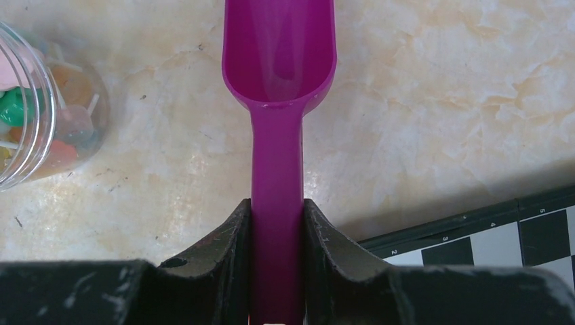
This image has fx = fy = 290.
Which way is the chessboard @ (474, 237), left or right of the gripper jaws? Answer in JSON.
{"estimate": "right"}

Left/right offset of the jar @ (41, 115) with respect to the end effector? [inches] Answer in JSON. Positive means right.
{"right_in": -4.3}

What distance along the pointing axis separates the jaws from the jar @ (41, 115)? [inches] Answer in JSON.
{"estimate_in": 0.9}

